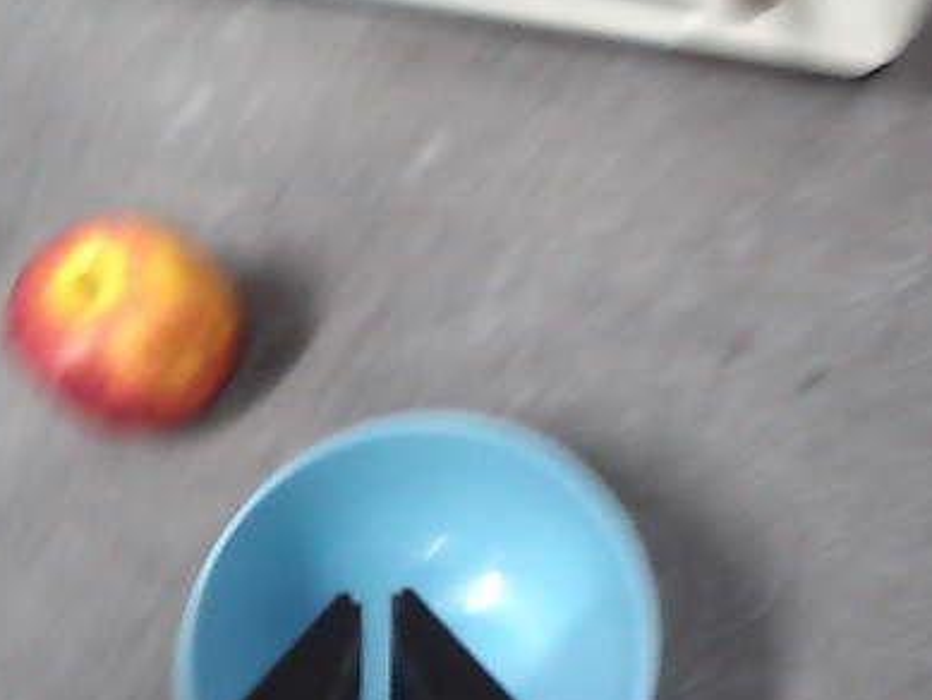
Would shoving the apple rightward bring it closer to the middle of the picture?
yes
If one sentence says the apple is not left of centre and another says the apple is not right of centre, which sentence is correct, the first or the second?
the second
